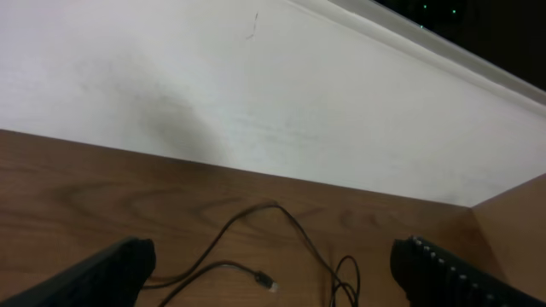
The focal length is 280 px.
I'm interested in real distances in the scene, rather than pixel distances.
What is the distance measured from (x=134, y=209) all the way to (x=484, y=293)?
0.483 metres

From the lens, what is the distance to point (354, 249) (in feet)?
1.981

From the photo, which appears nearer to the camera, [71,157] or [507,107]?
[71,157]

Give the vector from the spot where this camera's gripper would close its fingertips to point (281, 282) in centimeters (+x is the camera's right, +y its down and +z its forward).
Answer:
(1.2, 19.6, 39.7)

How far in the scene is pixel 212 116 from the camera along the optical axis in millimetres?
454

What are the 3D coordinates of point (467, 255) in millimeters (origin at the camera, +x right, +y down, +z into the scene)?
(541, 285, 768)

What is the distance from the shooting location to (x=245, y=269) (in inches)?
18.71

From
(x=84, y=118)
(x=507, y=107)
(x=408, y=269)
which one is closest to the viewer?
(x=408, y=269)

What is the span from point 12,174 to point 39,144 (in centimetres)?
6.0

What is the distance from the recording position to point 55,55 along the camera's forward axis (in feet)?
1.116

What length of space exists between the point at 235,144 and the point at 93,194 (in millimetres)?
245

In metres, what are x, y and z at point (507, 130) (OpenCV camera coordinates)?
(0.482, -0.048, 0.569)

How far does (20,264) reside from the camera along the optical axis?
13.92 inches

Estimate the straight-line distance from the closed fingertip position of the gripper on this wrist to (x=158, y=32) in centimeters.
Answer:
32.6

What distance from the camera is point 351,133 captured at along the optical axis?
1.725ft

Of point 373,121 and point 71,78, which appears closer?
point 71,78

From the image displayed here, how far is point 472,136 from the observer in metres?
0.574

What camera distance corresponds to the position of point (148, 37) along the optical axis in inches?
13.15

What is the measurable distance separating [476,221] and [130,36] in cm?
105.1

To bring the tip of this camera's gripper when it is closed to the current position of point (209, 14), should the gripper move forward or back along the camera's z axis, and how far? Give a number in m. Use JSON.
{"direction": "forward", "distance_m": 0.223}

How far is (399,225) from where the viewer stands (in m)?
0.712

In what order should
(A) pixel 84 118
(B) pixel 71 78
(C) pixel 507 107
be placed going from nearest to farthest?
1. (B) pixel 71 78
2. (A) pixel 84 118
3. (C) pixel 507 107

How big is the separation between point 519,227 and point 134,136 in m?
1.016

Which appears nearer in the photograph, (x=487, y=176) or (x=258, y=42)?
(x=258, y=42)

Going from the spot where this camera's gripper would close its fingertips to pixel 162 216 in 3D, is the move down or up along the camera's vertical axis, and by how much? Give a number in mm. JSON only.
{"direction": "down", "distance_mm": 71}

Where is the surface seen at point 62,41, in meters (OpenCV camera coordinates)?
(-0.253, -0.134, 0.327)

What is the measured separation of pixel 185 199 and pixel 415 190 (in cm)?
61.0
